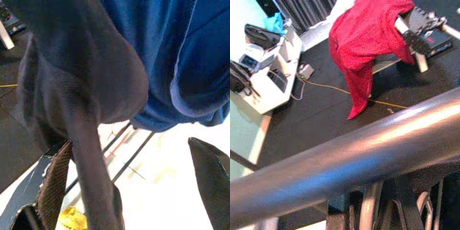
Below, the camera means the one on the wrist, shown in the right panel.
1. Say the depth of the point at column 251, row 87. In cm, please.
165.4cm
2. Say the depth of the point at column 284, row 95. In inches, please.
70.5in
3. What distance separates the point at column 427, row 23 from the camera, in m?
1.031m
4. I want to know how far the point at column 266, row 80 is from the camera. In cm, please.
165.8cm
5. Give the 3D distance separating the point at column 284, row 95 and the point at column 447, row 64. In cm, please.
135.4cm
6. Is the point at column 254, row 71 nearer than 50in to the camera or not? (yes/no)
No
